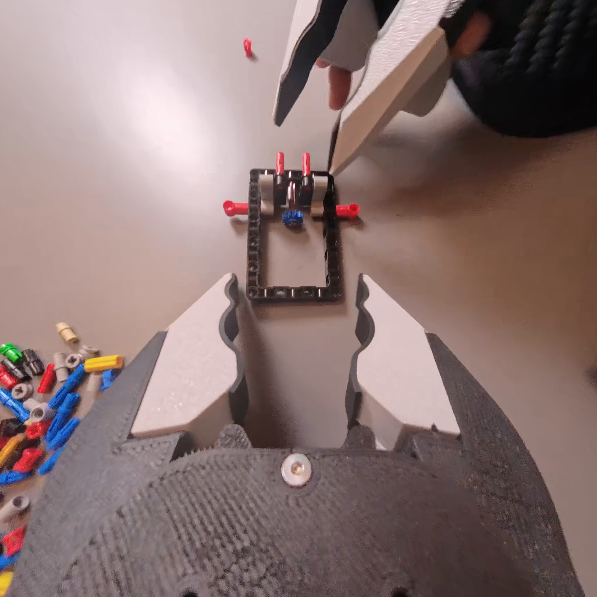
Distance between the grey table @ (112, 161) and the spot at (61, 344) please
126 mm
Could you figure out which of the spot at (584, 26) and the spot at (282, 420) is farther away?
the spot at (584, 26)
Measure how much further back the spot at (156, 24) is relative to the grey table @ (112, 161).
35 mm
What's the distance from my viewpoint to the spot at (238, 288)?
156 mm
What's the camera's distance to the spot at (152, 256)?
159 mm
